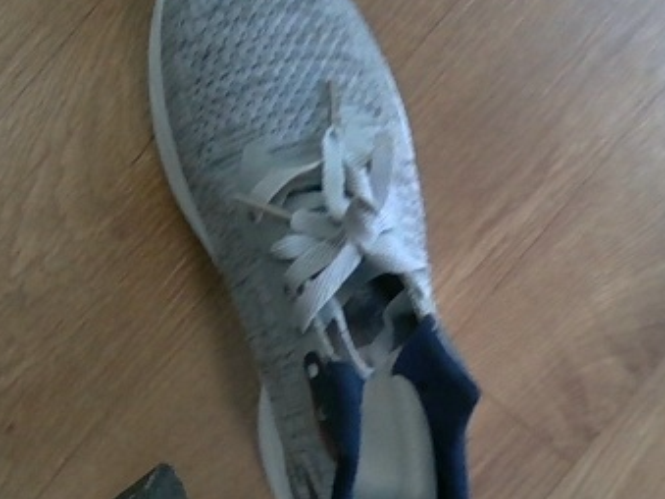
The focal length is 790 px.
depth to the grey sneaker at (312,222)	26.0 cm
distance camera to the point at (206,429)	35.8 cm
estimated depth of the point at (579,260)	38.1 cm
more remote of the point at (397,128) and the point at (481,63)	the point at (481,63)
depth at the point at (430,175)	35.8 cm
depth to the point at (436,344)	25.0 cm
the point at (499,144) distance from viewpoint	36.3 cm
